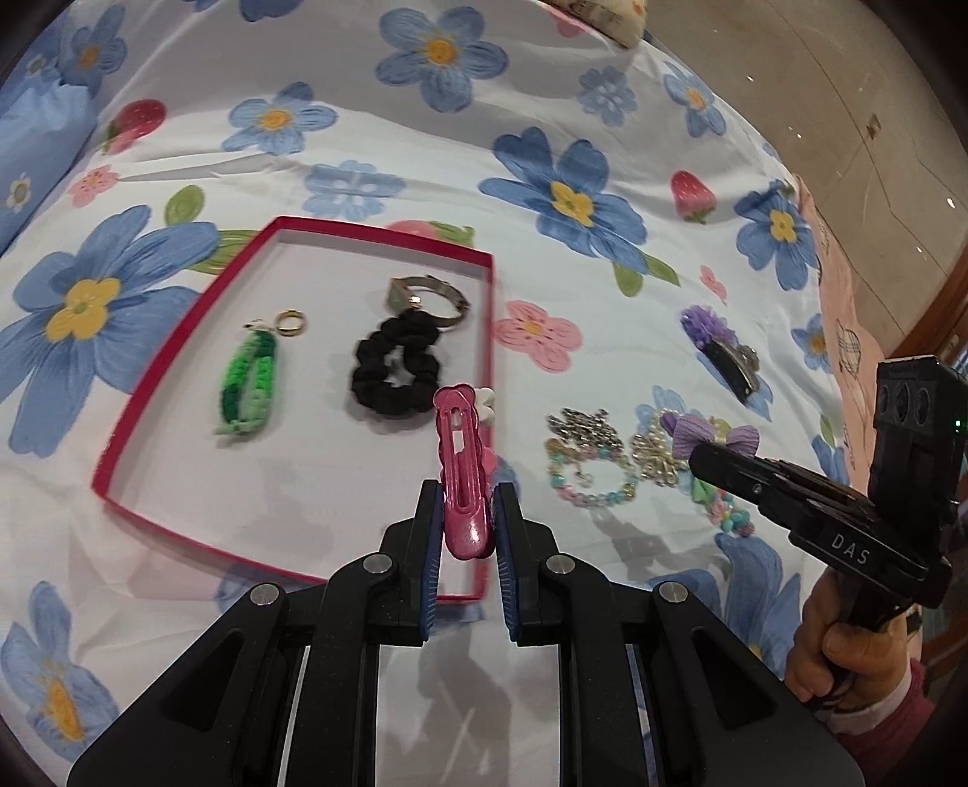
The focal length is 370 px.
Q1. Between the red tray and the pink hair clip, which is further from where the shot was taken?
A1. The red tray

Q2. how long is the pink hair clip actually, not in the image
A2. Approx. 5.8 cm

Q3. Does the pink hair clip measure less than 3 cm from side to side?
A3. Yes

Q4. How far off is the red tray at (182,521) from the floral bedsheet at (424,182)?
A4. Approx. 40.5 cm

